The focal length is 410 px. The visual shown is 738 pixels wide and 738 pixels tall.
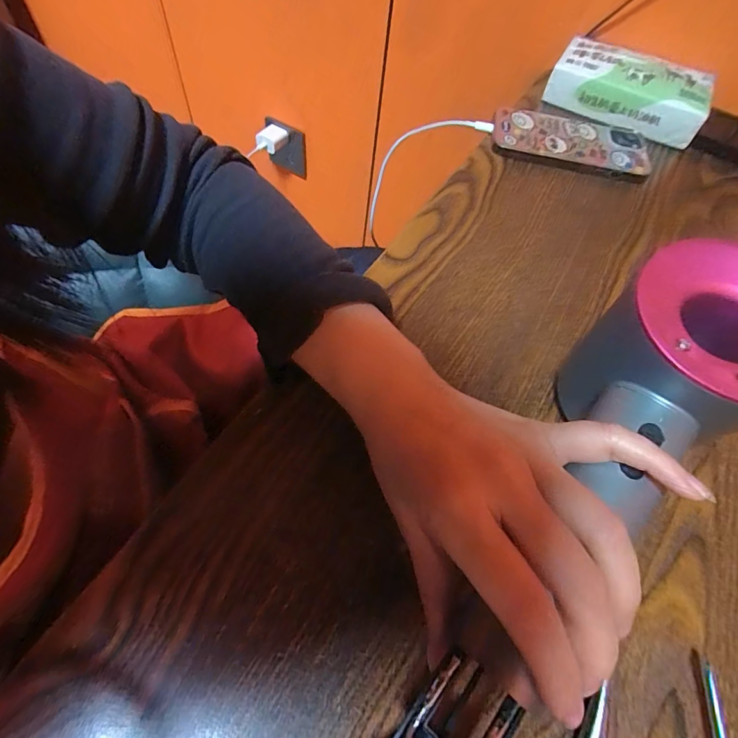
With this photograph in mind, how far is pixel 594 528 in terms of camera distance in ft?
0.443

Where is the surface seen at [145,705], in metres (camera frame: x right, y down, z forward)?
(-0.089, 0.135, 0.166)

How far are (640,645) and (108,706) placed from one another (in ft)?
0.755

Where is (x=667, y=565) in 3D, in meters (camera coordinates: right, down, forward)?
(0.151, 0.099, 0.210)

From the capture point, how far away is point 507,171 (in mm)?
360

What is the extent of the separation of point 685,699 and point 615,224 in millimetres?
307

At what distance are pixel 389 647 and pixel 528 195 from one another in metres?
0.335

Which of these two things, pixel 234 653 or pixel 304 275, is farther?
pixel 304 275

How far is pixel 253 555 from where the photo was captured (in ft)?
0.642

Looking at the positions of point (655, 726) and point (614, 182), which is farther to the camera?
point (614, 182)

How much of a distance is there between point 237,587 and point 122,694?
0.180 feet

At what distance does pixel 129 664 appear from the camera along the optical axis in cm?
17.2

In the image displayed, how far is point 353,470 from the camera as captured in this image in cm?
22.3

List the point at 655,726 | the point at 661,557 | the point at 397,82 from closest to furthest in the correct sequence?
the point at 655,726 < the point at 661,557 < the point at 397,82

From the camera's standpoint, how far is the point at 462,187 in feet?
1.128

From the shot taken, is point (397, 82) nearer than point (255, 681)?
No

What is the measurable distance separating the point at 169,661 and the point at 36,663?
5.2cm

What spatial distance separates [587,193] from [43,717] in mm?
465

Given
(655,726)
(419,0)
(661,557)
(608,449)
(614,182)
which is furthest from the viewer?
(419,0)

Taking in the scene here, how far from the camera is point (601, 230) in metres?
0.329

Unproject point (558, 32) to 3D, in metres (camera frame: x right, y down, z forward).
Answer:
(0.188, -0.332, 0.410)

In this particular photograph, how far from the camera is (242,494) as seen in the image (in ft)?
0.682

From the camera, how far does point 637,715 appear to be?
0.177 metres
